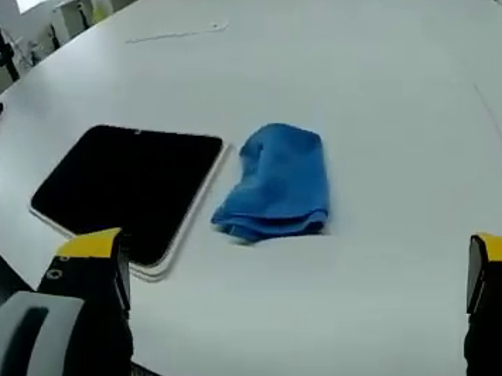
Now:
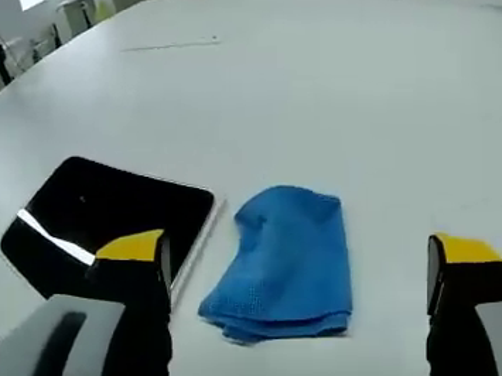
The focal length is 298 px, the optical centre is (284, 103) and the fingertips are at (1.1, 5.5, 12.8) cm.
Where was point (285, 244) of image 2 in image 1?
[278, 165]
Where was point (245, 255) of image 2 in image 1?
[247, 176]
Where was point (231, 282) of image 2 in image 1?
[237, 192]
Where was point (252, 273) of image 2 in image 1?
[253, 184]
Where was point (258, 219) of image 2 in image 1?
[257, 148]
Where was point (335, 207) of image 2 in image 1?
[316, 140]
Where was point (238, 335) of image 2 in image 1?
[241, 234]
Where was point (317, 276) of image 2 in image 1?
[302, 188]
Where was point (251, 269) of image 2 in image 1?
[251, 184]
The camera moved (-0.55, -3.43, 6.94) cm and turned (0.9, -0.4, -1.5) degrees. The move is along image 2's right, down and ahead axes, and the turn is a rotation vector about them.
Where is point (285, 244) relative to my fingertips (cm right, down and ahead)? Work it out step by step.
Match in image 1: (278, 165)
Lens distortion: too large to triangulate
Estimated depth ≈ 17.0 cm
Right of the camera ≈ 0.1 cm
Down from the camera ≈ 8.7 cm
From the fingertips = (right, down, depth) − fingertips = (0.1, 8.7, 17.0) − (1.1, 5.5, 12.8) = (-1.0, 3.2, 4.2) cm
Between the fingers? no
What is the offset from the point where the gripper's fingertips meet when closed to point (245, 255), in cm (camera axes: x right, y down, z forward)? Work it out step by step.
Match in image 1: (247, 176)
Lens distortion: too large to triangulate
Estimated depth ≈ 17.8 cm
Right of the camera ≈ -2.6 cm
Down from the camera ≈ 10.1 cm
From the fingertips = (right, down, depth) − fingertips = (-2.6, 10.1, 17.8) − (1.1, 5.5, 12.8) = (-3.7, 4.6, 5.0) cm
Between the fingers? no
